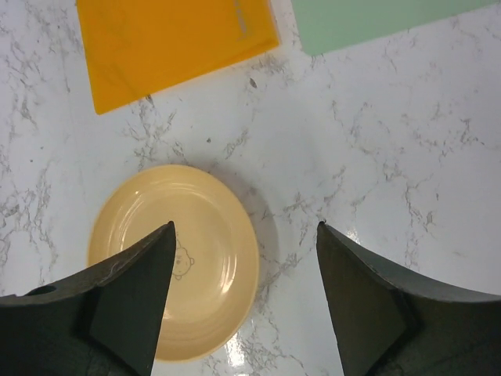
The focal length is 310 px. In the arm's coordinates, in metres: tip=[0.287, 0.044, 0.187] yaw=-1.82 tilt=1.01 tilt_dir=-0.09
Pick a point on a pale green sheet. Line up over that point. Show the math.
Pale green sheet: at (376, 19)
Spot straight below the gripper: (287, 228)
Error right in the image ≈ 0.098 m
Error up in the image ≈ 0.214 m
Image right, in the arm's axes = (cos(yaw), sin(yaw)) = (cos(-1.82), sin(-1.82)) = (-0.247, -0.969)
Image up, in the arm's axes = (-sin(yaw), cos(yaw)) = (0.969, -0.247)
Move = error right * image right + error up * image up = 0.098 * (-0.247, -0.969) + 0.214 * (0.969, -0.247) = (0.183, -0.148) m
Goal = tip + move = (0.287, 0.044) + (0.183, -0.148) = (0.470, -0.104) m
Distance to move = sqrt(0.183^2 + (-0.148)^2) = 0.235 m
Lined up to begin with (within 0.02 m)? 0.235 >= 0.02, so no
